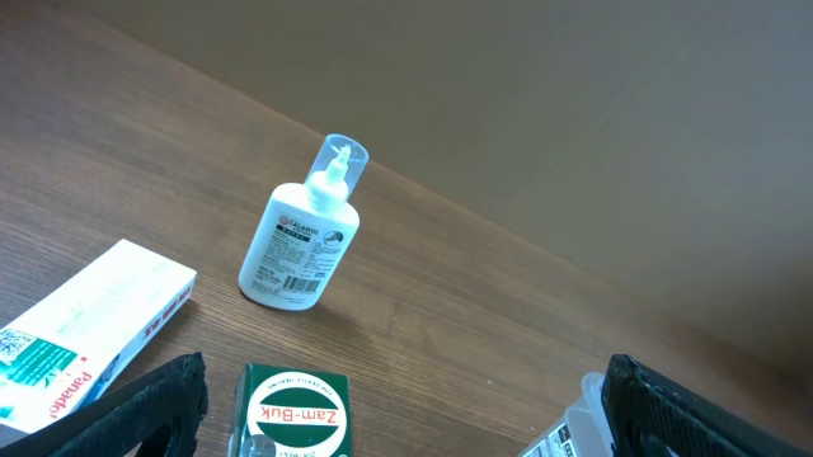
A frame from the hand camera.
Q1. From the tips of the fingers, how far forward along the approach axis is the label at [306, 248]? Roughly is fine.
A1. About 7 inches

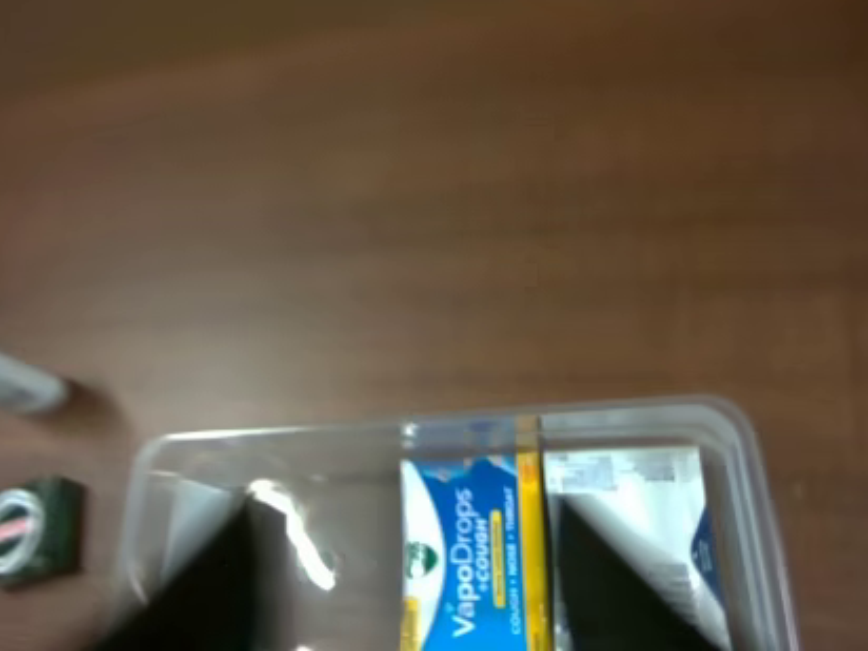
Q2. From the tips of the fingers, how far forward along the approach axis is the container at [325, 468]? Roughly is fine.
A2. About 11 inches

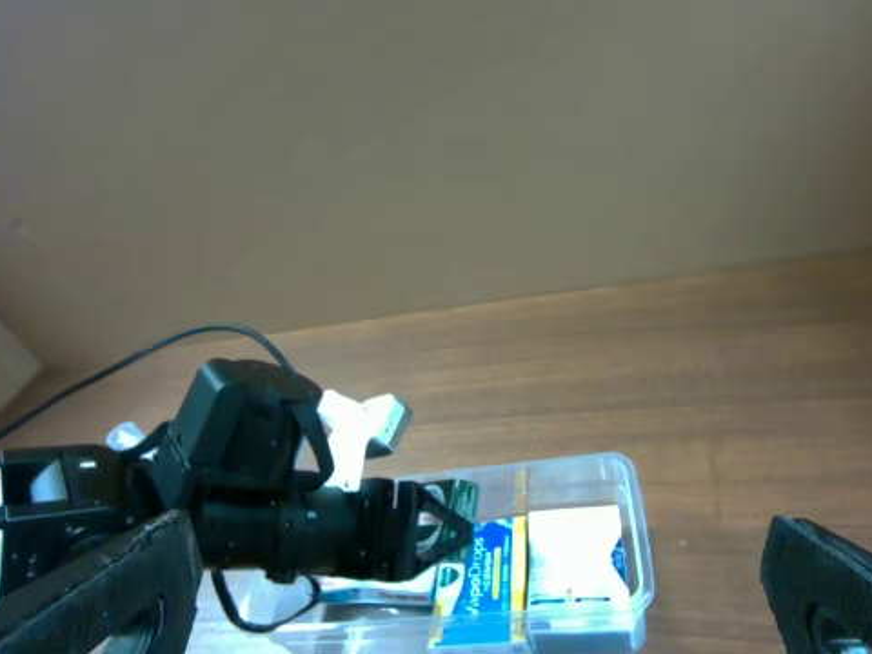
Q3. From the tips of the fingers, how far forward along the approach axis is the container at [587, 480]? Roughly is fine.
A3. About 13 inches

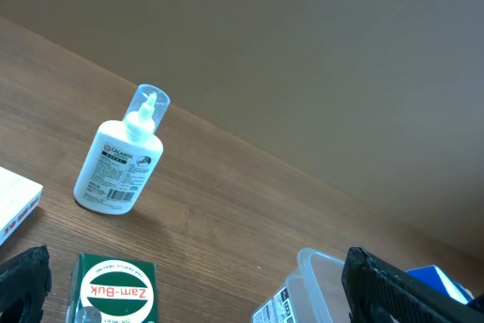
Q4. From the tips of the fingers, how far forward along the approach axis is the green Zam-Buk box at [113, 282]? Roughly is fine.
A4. About 4 inches

